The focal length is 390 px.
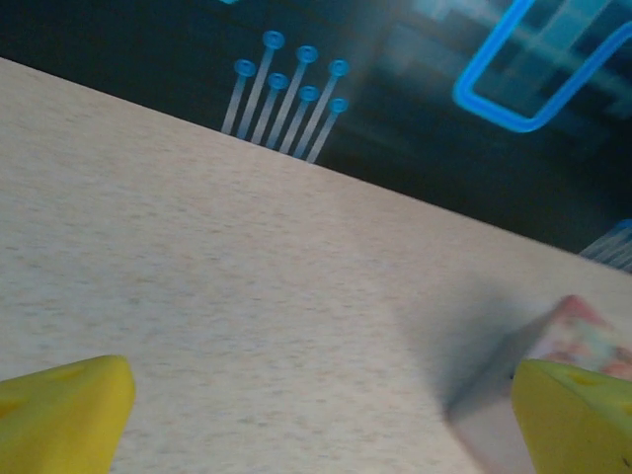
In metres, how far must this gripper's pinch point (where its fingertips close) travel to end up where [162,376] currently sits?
0.21

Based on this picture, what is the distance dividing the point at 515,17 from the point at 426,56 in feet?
0.30

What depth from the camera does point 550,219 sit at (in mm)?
584

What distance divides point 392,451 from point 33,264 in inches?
11.81

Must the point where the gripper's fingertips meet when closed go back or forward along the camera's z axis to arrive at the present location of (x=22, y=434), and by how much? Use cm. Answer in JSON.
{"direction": "back", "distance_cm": 3.2}

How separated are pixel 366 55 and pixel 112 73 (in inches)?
10.75

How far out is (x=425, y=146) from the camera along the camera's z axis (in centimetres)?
48.6

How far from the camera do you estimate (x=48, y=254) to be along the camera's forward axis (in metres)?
0.28

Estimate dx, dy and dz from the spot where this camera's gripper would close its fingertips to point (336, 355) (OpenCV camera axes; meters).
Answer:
(0.016, 0.067, 0.234)

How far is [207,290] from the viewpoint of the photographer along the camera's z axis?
0.32 metres

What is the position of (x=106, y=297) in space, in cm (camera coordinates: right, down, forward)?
(-15.3, 4.5, 27.9)

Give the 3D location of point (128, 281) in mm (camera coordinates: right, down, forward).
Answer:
(-144, 35, 293)

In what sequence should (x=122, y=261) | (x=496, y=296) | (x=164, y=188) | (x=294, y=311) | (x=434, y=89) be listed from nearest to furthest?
(x=122, y=261) < (x=294, y=311) < (x=164, y=188) < (x=434, y=89) < (x=496, y=296)

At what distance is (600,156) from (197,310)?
537 mm

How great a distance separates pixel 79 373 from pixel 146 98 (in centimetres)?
42.0

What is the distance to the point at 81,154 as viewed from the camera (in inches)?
13.92

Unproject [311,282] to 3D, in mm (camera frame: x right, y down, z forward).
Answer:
(-4, 44, 368)

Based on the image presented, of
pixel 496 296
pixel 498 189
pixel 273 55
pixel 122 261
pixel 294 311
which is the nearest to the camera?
pixel 122 261

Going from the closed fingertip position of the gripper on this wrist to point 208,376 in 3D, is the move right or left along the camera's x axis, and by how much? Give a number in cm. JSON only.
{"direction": "left", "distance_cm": 7.8}

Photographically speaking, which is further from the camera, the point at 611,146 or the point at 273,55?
the point at 611,146

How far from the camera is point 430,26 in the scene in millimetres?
383

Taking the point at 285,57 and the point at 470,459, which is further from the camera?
the point at 285,57

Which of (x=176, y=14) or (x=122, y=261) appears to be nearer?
(x=122, y=261)

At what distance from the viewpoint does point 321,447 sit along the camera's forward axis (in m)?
0.27

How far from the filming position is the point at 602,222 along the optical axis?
0.59 metres

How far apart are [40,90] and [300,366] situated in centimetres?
37.4

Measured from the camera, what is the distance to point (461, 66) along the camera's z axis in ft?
1.36
